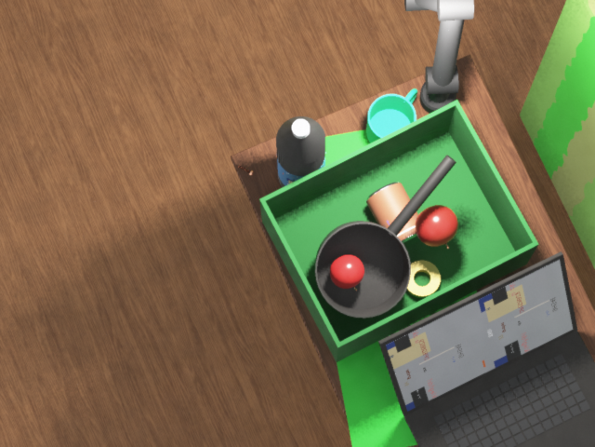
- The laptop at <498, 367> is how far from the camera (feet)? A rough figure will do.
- Approximately 10 feet
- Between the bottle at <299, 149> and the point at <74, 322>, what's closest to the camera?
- The bottle at <299, 149>
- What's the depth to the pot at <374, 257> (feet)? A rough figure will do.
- Approximately 10 feet
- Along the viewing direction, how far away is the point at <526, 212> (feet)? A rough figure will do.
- Approximately 11 feet
